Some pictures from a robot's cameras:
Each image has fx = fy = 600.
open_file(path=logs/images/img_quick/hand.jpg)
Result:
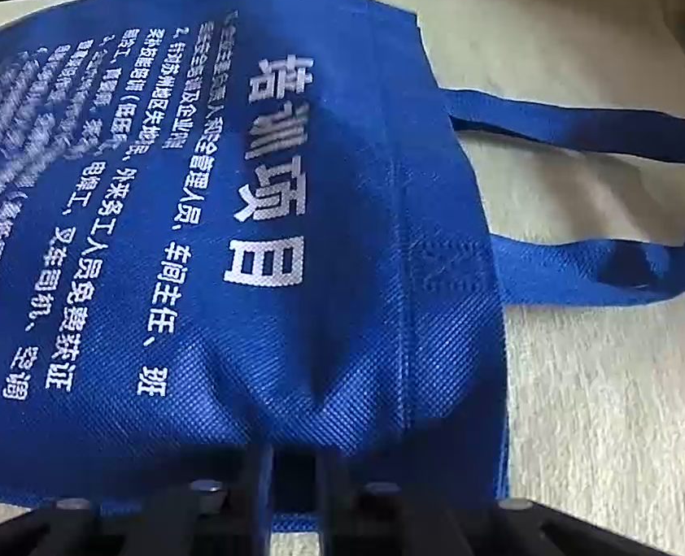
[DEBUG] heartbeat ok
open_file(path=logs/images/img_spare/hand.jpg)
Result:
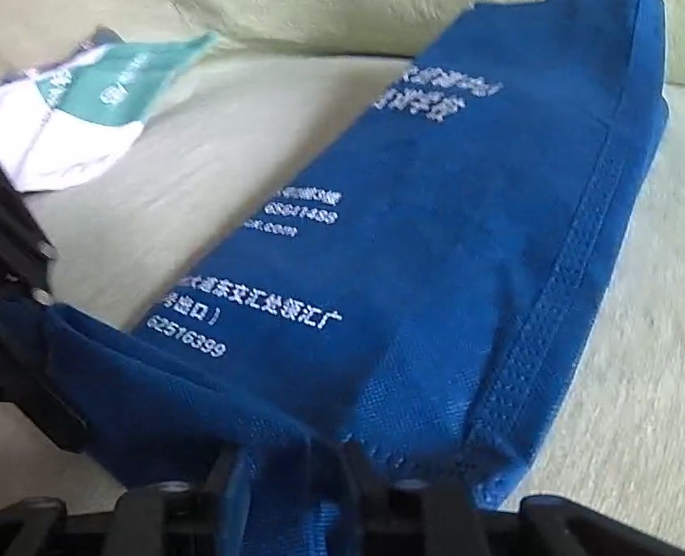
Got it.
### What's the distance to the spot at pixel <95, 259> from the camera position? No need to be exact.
38 cm.

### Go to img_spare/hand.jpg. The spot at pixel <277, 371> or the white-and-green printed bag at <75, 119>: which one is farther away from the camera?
The white-and-green printed bag at <75, 119> is deeper.

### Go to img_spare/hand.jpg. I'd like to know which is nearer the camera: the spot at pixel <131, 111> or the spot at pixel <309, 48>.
The spot at pixel <131, 111>, it seems.

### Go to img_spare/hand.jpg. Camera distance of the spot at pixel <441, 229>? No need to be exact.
Depth: 27 cm.

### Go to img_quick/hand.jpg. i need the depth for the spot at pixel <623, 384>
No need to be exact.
The camera is 22 cm from the spot at pixel <623, 384>.

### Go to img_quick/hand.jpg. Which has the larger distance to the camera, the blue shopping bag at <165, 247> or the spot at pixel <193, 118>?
The spot at pixel <193, 118> lies farther out.

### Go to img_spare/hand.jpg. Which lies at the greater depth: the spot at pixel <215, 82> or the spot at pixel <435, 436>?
The spot at pixel <215, 82>, it's more distant.

